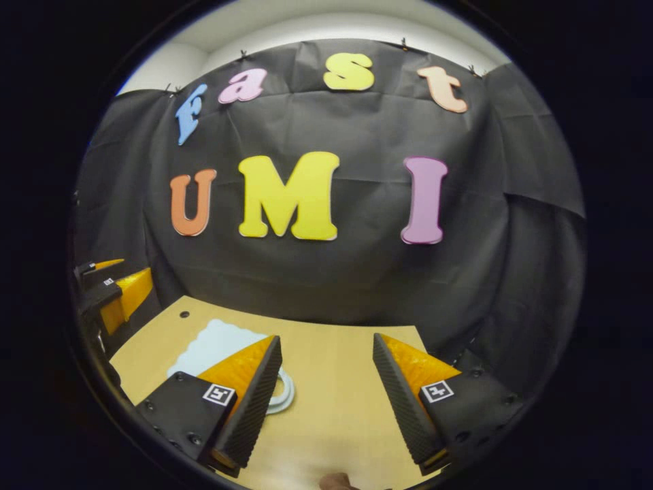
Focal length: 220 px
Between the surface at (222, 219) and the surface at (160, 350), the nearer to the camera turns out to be the surface at (160, 350).
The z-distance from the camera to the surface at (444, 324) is 82.5 centimeters.
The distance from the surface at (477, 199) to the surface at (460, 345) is 79.9 centimeters.
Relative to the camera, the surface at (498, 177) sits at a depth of 68.3 centimeters.
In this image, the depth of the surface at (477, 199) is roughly 70.8 centimeters.
